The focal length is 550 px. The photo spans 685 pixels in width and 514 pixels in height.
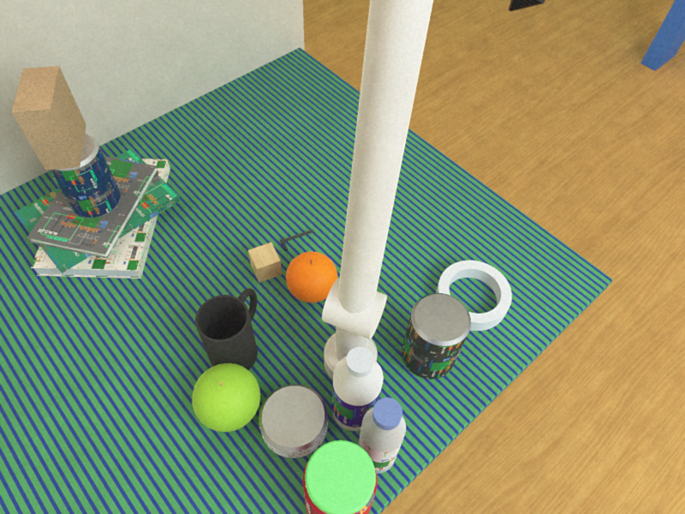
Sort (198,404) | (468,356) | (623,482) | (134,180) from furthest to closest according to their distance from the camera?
(623,482)
(134,180)
(468,356)
(198,404)

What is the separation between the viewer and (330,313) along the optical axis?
2.027 feet

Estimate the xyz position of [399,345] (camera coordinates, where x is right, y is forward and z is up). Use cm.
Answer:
(8.0, 77.6, -12.4)

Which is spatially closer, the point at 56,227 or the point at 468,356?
the point at 468,356

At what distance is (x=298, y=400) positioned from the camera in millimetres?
691

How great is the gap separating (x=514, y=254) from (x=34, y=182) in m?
0.799

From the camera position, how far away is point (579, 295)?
32.72 inches

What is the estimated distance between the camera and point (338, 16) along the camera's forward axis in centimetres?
240.2

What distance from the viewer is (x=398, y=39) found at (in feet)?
1.214

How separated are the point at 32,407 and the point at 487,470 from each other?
3.354 ft

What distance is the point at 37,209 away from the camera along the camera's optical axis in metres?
0.853

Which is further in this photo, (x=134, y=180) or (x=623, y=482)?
(x=623, y=482)

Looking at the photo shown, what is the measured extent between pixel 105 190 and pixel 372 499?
563 mm

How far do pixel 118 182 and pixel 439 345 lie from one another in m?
0.563

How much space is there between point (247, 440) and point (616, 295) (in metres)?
1.315

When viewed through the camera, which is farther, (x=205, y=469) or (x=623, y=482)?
(x=623, y=482)

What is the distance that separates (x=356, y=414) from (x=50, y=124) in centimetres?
51.1

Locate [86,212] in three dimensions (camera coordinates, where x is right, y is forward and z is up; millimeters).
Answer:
(-377, 815, 66)

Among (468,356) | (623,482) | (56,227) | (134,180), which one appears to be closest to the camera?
(468,356)

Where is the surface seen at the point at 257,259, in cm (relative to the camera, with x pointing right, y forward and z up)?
(-12.4, 80.9, -0.3)

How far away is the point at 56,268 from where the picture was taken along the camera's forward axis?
2.655 feet

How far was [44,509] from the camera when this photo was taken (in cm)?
64.4

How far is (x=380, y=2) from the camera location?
35.8 centimetres
